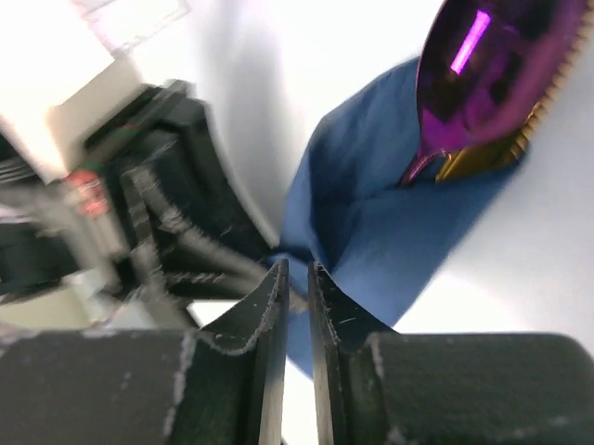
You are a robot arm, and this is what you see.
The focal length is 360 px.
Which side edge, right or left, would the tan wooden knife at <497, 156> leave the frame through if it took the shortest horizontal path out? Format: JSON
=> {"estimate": "right"}
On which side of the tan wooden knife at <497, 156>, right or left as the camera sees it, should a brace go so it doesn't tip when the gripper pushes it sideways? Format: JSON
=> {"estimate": "right"}
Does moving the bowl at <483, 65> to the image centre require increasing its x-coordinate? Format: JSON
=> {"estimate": "no"}
